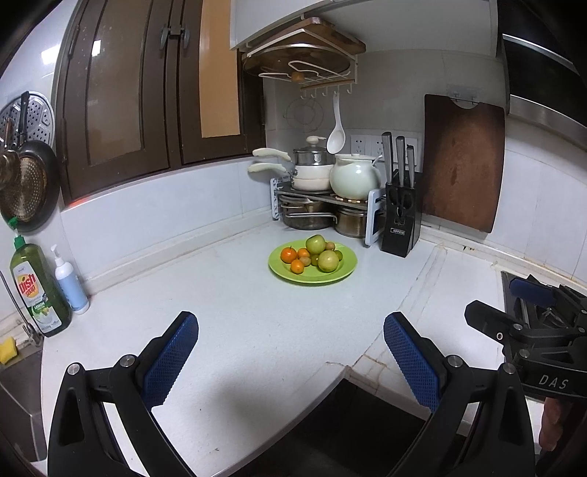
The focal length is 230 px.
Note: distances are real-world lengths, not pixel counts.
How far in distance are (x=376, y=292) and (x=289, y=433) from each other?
1.076 feet

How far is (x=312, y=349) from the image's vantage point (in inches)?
13.15

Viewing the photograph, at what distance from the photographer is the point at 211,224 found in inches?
27.98

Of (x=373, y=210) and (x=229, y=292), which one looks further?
(x=373, y=210)

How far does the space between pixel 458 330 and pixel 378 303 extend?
0.179 meters

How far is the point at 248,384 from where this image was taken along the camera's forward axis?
0.276m

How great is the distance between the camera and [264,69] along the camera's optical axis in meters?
0.513

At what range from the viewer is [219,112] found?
0.671m

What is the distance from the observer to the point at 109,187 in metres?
0.479

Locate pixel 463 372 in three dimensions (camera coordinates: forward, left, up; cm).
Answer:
(5.4, -6.2, -4.4)

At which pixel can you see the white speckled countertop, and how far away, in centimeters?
(239, 311), 42.3 centimeters

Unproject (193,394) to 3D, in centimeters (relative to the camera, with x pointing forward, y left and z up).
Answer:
(25.3, 13.9, -20.9)

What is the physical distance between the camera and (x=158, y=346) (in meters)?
0.075

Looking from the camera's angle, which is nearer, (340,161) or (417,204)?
(417,204)

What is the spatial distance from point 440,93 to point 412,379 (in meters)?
0.767

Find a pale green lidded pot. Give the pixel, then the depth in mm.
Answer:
(353, 175), 586 mm

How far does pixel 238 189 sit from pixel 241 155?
0.150 m

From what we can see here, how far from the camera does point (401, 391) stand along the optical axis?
24.3 cm

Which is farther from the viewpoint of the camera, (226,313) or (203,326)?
(226,313)
